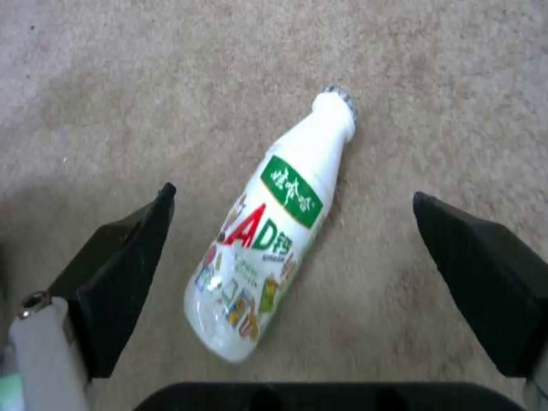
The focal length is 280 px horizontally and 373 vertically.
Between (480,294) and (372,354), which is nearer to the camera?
(480,294)

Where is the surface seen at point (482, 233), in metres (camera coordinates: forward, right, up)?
(0.087, 0.066, -0.006)

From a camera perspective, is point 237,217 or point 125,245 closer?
point 125,245

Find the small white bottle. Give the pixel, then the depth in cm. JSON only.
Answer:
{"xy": [268, 252], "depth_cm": 16.0}

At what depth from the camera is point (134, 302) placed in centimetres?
9.0

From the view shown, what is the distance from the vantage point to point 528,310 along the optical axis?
7.1 cm

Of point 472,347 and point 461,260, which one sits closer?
point 461,260

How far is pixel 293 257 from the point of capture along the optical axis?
167 millimetres

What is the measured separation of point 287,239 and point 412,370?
3.81 inches

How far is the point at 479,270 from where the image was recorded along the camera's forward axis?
0.09 meters

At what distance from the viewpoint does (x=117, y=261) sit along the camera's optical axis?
3.17 inches

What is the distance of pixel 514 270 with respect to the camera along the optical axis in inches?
2.97

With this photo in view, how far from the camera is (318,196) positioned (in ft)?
0.55

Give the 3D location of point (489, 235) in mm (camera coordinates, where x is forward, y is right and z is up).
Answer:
(86, 67, -7)

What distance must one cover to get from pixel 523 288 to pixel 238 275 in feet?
0.40

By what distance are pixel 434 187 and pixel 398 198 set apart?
0.02m

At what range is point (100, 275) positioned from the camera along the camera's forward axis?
0.07 meters
